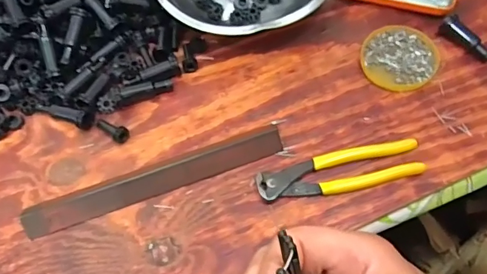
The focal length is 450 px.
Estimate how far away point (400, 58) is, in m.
0.501
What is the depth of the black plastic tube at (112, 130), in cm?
48.4
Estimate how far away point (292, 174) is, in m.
0.438
